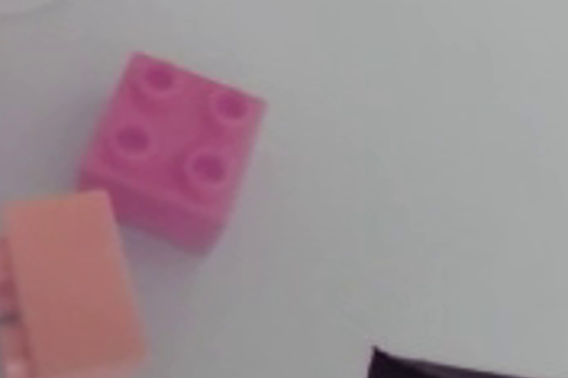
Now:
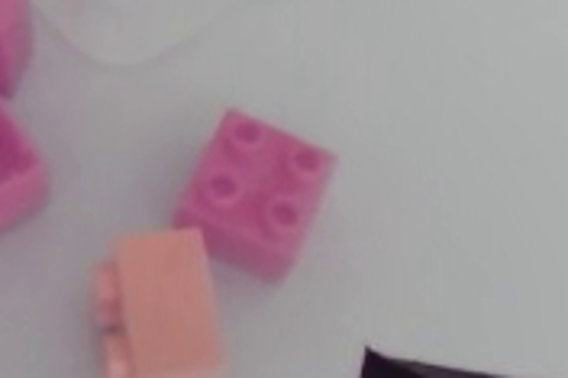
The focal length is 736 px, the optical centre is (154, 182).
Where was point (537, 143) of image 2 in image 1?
[484, 84]
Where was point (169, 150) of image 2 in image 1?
[69, 105]
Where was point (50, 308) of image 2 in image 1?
out of view
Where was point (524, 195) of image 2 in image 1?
[475, 140]
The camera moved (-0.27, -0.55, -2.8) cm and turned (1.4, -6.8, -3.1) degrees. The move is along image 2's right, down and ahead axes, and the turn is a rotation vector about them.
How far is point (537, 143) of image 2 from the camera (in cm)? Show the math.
In image 1: (484, 84)
Lens distortion: too large to triangulate
Depth by eye ≈ 21.2 cm
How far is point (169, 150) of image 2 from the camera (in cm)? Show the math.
In image 1: (69, 105)
Lens distortion: small
Corrected for the turn = (69, 105) rotated by (-1.4, 6.8, 3.1) degrees = (161, 121)
Shift in y = 121 − 150 = -29 px
Pixels from centre = 121 − 182 = -61 px
Depth = (focal length × move down − pixels from centre × move ahead) / shift = (736 × (-0.55) − (-61) × (-2.8)) / (-29) = (-404.8 − 170.8) / (-29) = -575.6 / (-29) = 19.8 cm
